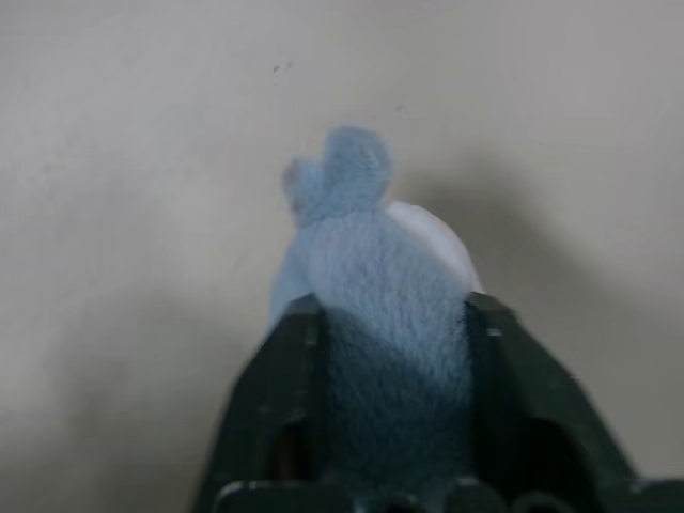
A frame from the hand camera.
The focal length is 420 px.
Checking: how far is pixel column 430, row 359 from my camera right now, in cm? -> ~7.8 cm
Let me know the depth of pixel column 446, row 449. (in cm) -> ~7.6 cm
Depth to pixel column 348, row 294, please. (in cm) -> ~8.3 cm
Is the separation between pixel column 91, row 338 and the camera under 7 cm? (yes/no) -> No
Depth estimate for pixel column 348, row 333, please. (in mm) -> ~80 mm
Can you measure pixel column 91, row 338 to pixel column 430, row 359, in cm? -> ~16.0 cm
